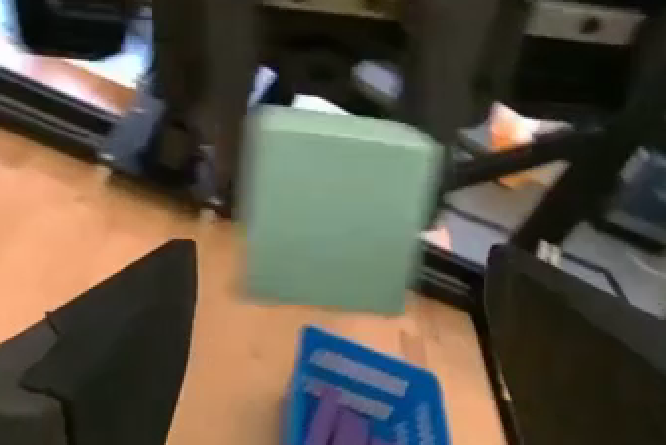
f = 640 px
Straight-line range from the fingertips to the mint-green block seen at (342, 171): 0.7 in.
